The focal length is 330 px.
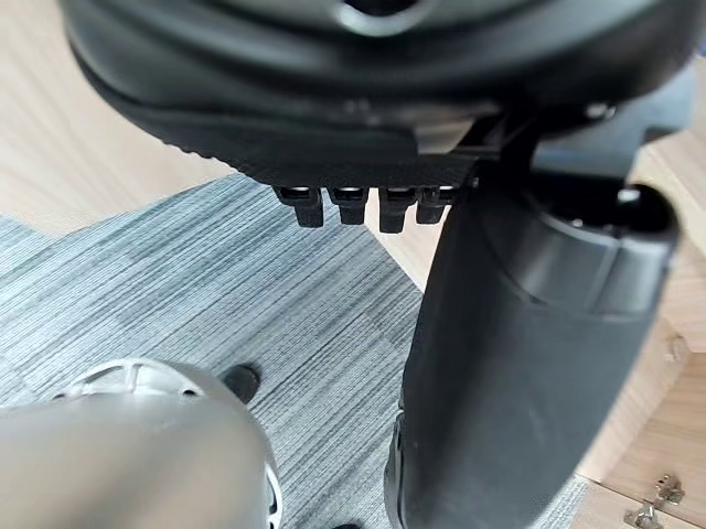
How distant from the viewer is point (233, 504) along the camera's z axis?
156 mm

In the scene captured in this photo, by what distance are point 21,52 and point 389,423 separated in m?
0.668

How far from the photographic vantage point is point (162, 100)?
0.048 meters

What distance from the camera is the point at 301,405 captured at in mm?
593

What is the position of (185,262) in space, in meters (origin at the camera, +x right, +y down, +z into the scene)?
(-0.327, -0.031, 0.596)

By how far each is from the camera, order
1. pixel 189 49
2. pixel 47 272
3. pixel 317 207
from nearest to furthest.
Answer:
pixel 189 49, pixel 317 207, pixel 47 272

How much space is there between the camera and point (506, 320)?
0.049m

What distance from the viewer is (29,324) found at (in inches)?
20.85

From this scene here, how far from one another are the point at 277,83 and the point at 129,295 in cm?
65.8

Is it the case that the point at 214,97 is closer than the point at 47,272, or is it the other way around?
the point at 214,97

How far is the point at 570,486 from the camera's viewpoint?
0.644m

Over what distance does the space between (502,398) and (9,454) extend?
18.5 centimetres

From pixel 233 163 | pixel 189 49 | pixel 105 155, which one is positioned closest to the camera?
pixel 189 49

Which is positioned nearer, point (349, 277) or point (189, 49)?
point (189, 49)

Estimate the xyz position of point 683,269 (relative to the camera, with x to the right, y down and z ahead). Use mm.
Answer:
(564, -19, 584)

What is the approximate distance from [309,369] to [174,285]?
28.1 centimetres

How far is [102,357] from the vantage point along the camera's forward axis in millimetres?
543

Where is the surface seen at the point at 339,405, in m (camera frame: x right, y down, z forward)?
(-0.052, 0.231, 0.608)

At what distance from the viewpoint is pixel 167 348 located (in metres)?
0.564

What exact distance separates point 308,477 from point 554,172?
2.133 feet

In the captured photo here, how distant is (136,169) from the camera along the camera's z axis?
45.5 centimetres

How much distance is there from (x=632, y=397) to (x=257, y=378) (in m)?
0.740

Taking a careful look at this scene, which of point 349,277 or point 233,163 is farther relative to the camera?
point 349,277
